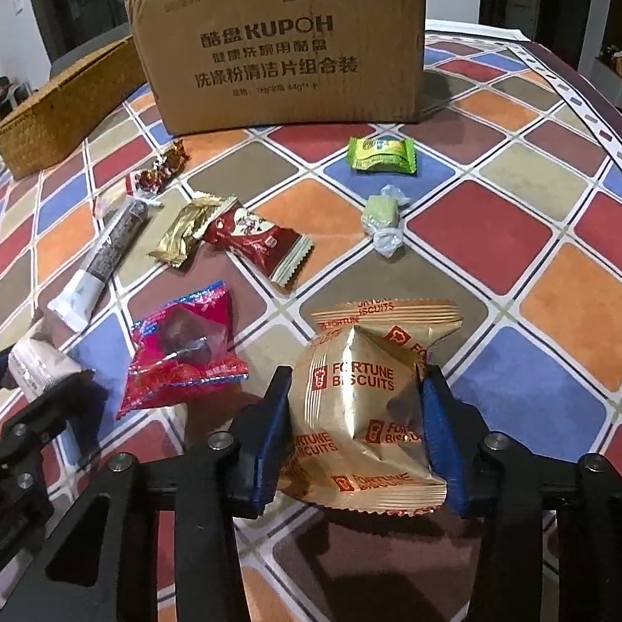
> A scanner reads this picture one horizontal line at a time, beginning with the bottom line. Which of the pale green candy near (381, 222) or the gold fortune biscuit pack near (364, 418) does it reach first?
the gold fortune biscuit pack
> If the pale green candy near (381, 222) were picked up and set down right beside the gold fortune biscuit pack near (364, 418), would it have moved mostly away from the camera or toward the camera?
toward the camera
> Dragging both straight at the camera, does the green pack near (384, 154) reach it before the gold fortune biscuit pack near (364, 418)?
no
